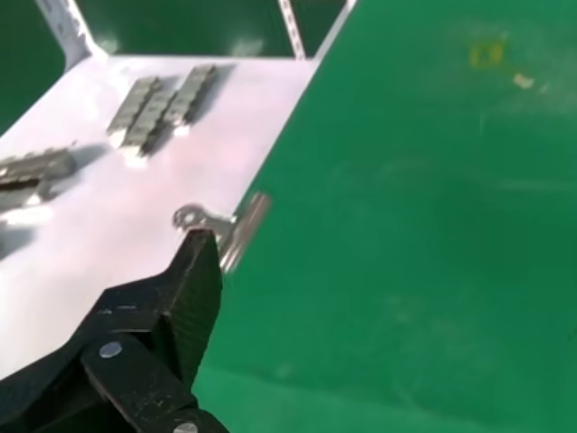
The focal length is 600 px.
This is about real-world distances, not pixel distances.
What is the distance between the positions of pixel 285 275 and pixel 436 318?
0.109 meters

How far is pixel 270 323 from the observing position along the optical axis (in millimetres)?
395

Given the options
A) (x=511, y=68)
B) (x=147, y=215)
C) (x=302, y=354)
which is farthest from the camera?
(x=147, y=215)

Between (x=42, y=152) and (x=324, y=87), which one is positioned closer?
(x=324, y=87)

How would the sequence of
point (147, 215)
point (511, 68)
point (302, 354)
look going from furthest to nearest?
point (147, 215)
point (511, 68)
point (302, 354)

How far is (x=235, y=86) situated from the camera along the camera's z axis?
2.638 ft

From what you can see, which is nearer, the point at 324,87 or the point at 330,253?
the point at 330,253

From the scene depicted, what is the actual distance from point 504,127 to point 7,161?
590 millimetres

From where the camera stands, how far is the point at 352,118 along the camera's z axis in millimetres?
518

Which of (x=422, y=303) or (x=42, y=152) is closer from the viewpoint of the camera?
(x=422, y=303)

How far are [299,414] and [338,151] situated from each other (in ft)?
0.735

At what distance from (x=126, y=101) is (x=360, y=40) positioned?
35.0cm

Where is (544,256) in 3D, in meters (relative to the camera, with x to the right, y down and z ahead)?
(0.168, 0.027, 0.378)

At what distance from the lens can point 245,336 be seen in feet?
1.288

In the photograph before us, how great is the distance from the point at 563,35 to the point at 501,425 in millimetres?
384

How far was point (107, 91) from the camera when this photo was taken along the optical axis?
86.3cm

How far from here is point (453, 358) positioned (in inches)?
13.65

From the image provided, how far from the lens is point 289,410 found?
1.151 ft

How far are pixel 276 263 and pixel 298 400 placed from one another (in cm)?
10.6

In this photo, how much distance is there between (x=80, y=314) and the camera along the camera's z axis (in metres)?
0.595

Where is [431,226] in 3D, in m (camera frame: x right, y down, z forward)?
(0.102, 0.007, 0.419)

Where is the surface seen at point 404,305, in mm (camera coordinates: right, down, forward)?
(75, 57, 380)

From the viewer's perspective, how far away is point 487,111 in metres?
0.485
